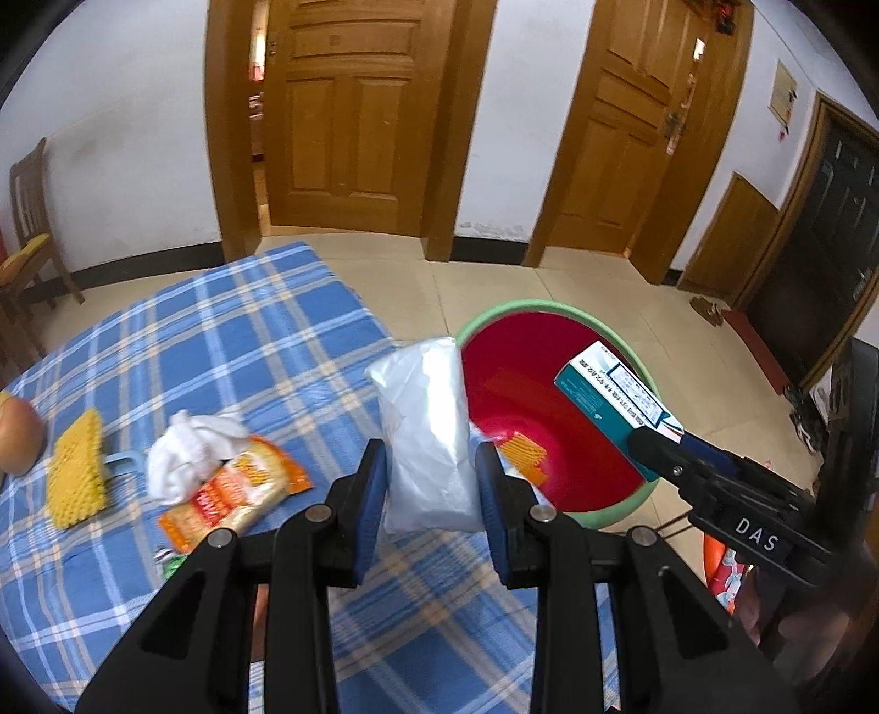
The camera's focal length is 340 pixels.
How wide should I open the fingers to get around the silvery white plastic bag located at x=419, y=380? -> ~1.1 inches
I'd like to know which is nearer the camera: the orange snack wrapper located at x=261, y=477 or the silvery white plastic bag located at x=419, y=380. -> The silvery white plastic bag
